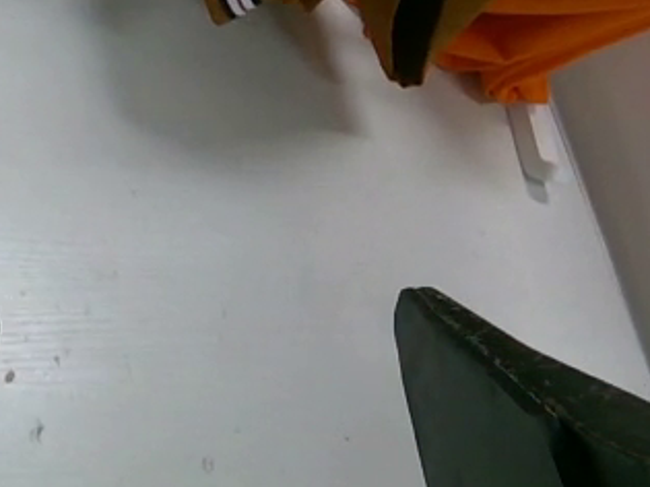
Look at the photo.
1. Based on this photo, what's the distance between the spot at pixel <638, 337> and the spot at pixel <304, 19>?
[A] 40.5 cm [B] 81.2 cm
[A] 40.5 cm
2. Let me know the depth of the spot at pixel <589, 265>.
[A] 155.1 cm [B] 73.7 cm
[B] 73.7 cm
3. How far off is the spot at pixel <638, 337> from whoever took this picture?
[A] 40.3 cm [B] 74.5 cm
[B] 74.5 cm
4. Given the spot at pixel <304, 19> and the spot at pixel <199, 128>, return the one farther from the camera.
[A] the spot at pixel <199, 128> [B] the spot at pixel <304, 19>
[B] the spot at pixel <304, 19>
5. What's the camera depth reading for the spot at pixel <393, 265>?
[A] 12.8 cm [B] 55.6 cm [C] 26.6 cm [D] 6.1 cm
[B] 55.6 cm
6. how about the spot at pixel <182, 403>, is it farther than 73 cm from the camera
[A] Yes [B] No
[B] No
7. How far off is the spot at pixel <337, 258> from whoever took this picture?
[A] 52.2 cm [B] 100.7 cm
[A] 52.2 cm
